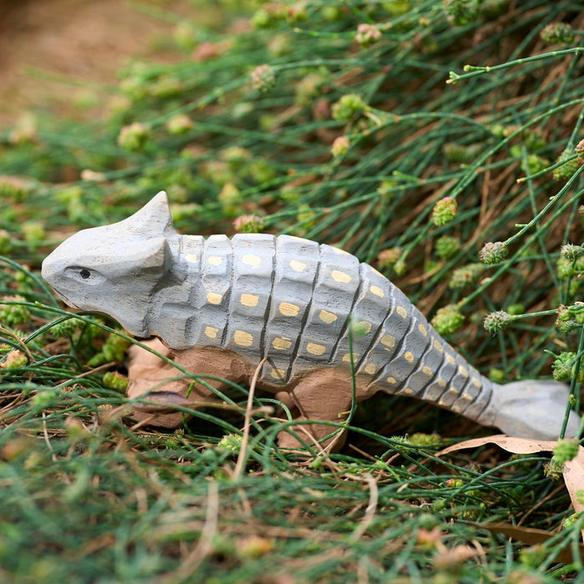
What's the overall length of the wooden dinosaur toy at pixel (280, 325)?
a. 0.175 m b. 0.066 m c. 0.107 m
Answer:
a.
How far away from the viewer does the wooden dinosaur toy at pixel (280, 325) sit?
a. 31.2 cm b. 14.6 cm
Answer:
a.
